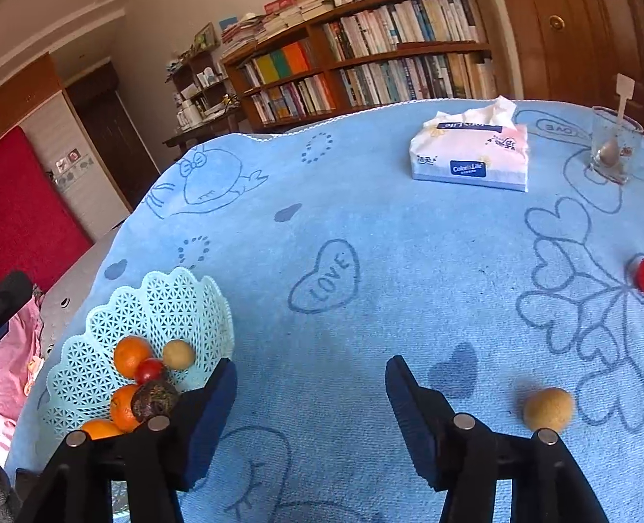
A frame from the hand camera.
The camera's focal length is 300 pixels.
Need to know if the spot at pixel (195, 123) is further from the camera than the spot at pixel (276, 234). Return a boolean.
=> True
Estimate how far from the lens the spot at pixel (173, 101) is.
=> 2.97 meters from the camera.
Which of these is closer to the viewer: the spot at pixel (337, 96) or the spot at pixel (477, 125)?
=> Closer: the spot at pixel (477, 125)
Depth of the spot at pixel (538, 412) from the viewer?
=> Estimated at 0.11 meters.
